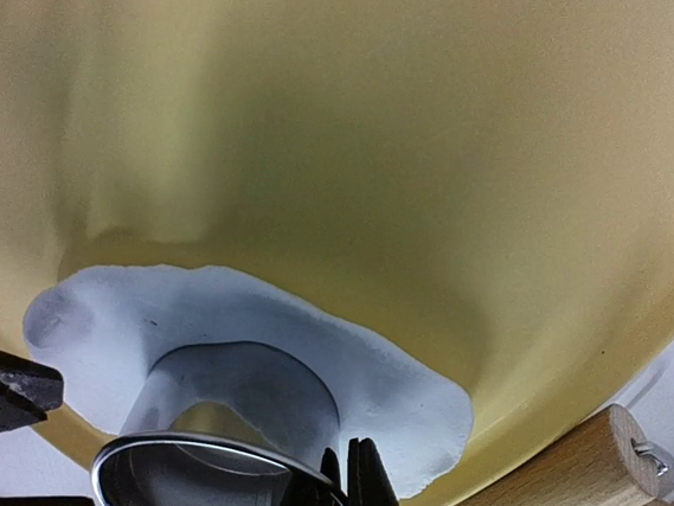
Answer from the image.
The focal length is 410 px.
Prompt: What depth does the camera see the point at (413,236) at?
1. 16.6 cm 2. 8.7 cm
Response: 2

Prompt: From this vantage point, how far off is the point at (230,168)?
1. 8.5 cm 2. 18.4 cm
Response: 1

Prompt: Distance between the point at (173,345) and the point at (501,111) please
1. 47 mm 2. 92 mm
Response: 2

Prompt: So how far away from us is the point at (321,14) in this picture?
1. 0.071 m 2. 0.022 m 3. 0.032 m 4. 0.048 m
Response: 1

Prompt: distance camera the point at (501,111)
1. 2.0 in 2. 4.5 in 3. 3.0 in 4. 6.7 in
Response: 3

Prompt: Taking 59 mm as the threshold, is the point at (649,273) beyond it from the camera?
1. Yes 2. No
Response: 1

